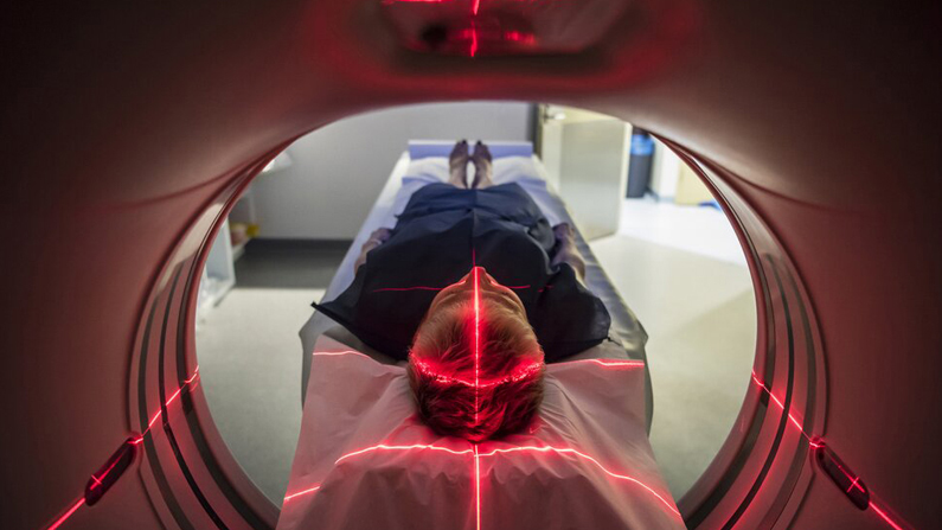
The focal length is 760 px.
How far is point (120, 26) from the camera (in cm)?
70.7
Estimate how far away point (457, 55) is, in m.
0.923
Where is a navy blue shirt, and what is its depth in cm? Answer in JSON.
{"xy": [452, 255], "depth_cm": 156.5}
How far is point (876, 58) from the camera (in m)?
0.721
